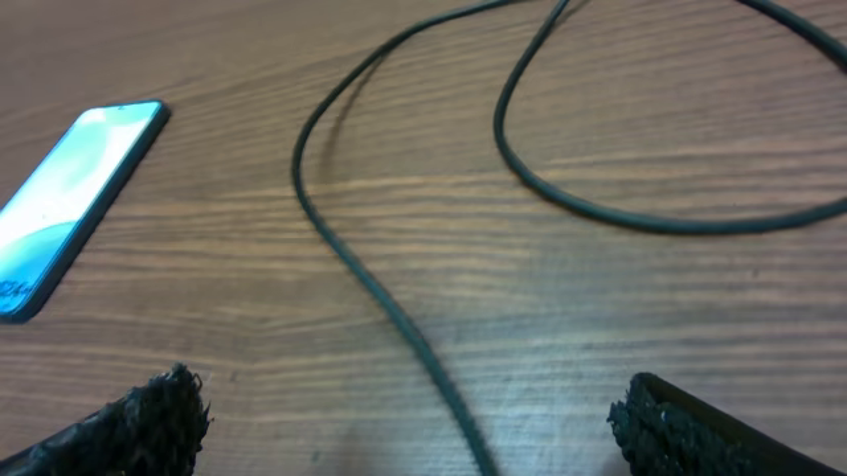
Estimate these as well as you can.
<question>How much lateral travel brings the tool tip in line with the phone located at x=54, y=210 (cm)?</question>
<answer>Close to 21.5 cm left.</answer>
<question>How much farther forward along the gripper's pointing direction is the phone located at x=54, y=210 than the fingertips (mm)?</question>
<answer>159 mm ahead.</answer>
